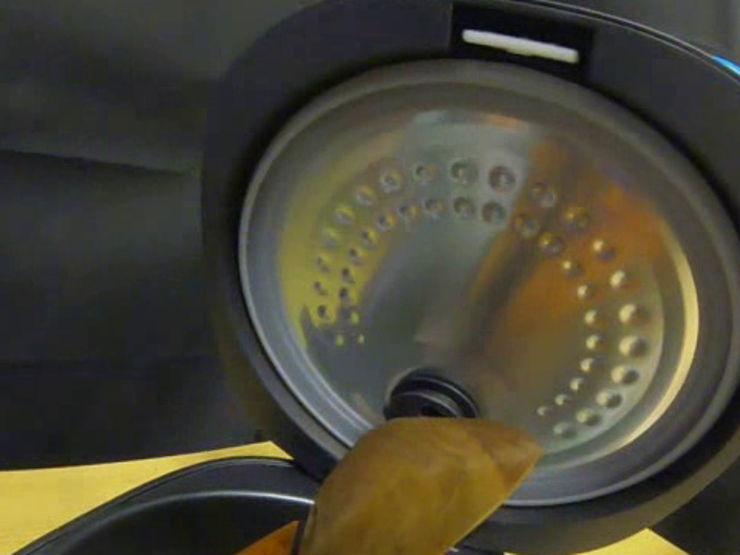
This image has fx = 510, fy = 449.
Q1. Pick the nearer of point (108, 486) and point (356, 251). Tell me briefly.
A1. point (356, 251)

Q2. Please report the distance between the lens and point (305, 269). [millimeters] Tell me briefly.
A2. 207 mm, roughly.

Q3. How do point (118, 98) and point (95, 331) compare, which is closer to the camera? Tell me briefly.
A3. It looks like point (118, 98) is nearer.

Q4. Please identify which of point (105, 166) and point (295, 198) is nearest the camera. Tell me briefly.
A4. Point (295, 198).

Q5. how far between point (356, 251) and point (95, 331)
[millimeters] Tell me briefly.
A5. About 902 mm.

